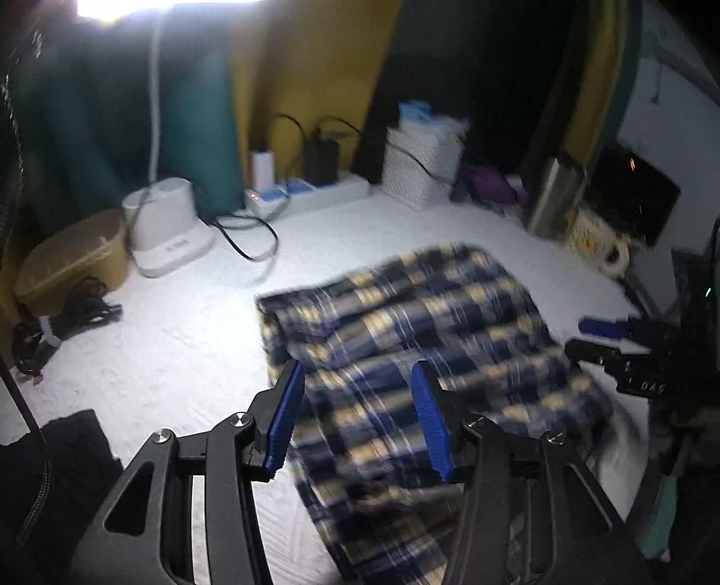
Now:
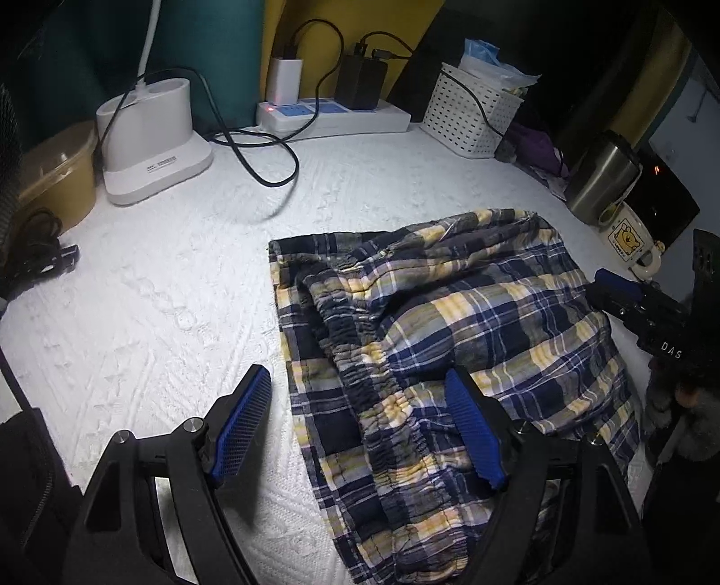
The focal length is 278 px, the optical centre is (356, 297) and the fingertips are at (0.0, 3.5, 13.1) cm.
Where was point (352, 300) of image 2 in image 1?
[306, 323]
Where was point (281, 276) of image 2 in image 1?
[264, 319]
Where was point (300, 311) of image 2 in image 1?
[276, 336]
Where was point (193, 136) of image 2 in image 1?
[198, 223]
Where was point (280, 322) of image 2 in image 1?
[265, 346]
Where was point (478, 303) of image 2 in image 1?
[397, 315]
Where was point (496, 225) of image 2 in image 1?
[420, 261]
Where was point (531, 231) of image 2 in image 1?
[458, 257]
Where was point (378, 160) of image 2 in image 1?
[344, 228]
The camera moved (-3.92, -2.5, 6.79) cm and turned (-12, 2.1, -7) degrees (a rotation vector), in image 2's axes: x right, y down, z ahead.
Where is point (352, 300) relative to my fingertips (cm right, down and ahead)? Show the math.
In image 1: (306, 323)
Lens distortion: small
With the camera's turn undone = (306, 323) rotated by (12, -2.1, 7) degrees = (296, 258)
Shift in x = 296 - 352 = -56 px
Pixels from centre = 296 - 356 = -60 px
Depth = (focal length · move right - pixels from centre · move ahead) / shift = (278 · (-3.92) - (-60) · 6.79) / (-56) = (-1089.76 - (-407.4)) / (-56) = -682.36 / (-56) = 12.2 cm
Right of the camera = (x - centre x) · depth / focal length = (352 - 356) · 12.2 / 278 = -0.2 cm
Down from the camera = (y - centre y) · depth / focal length = (300 - 297) · 12.2 / 278 = 0.1 cm
Offset = (right, down, depth) - fingertips = (-0.2, 0.1, 12.2) - (0.0, 3.5, 13.1) = (-0.2, -3.4, -0.9) cm
If I closed now, would that point be between the fingertips? no
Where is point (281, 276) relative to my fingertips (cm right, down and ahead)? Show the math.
In image 1: (264, 319)
Lens distortion: small
With the camera's turn undone = (264, 319) rotated by (12, -2.1, 7) degrees = (253, 248)
Shift in x = 253 - 281 = -28 px
Pixels from centre = 253 - 356 = -103 px
Depth = (focal length · move right - pixels from centre · move ahead) / shift = (278 · (-3.92) - (-103) · 6.79) / (-28) = (-1089.76 - (-699.37)) / (-28) = -390.39 / (-28) = 13.9 cm
Right of the camera = (x - centre x) · depth / focal length = (281 - 356) · 13.9 / 278 = -3.8 cm
Down from the camera = (y - centre y) · depth / focal length = (276 - 297) · 13.9 / 278 = -1.1 cm
Offset = (right, down, depth) - fingertips = (-3.8, -1.1, 13.9) - (0.0, 3.5, 13.1) = (-3.8, -4.6, 0.8) cm
If I closed now, would that point be between the fingertips? no
